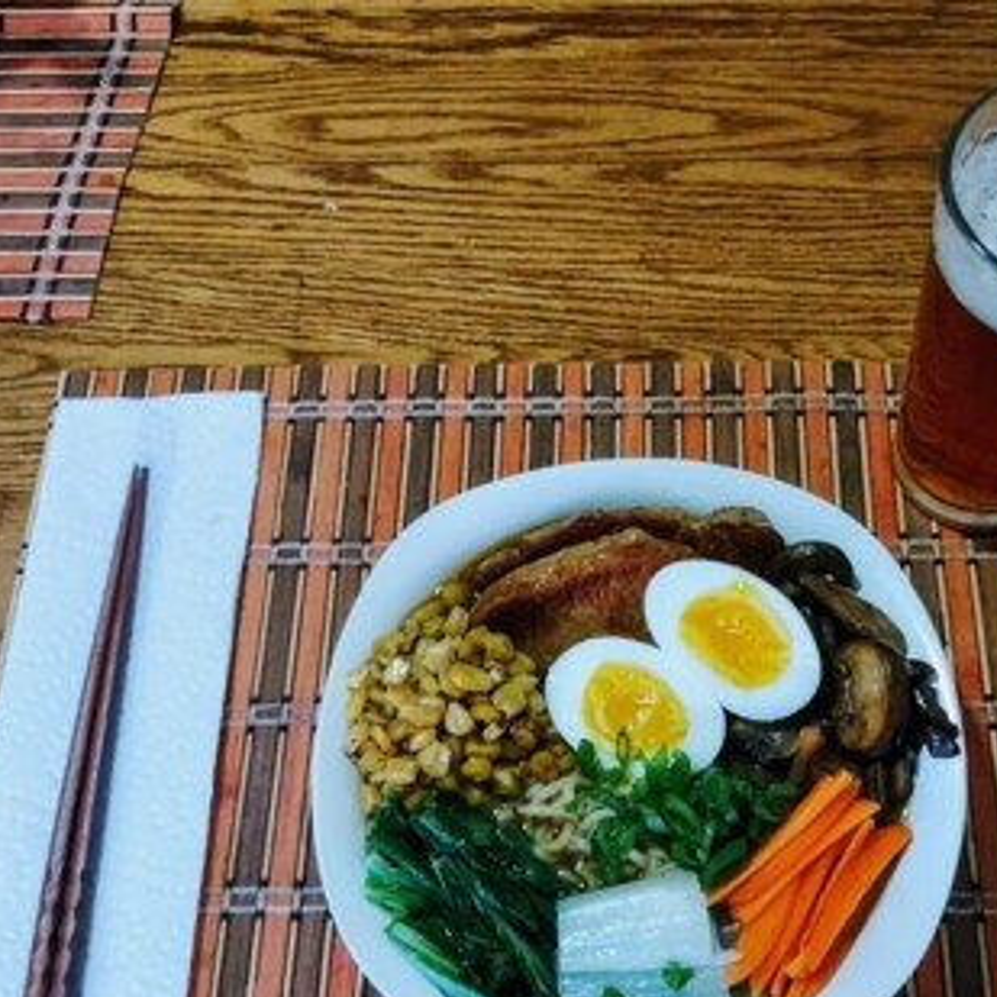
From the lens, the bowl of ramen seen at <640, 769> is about 64.5 cm away.
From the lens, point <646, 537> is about 66.5 cm away.
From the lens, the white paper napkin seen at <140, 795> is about 67.1 cm away.
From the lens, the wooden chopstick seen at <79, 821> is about 65.8 cm away.
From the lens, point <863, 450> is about 73.2 cm away.
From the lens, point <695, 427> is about 74.1 cm away.
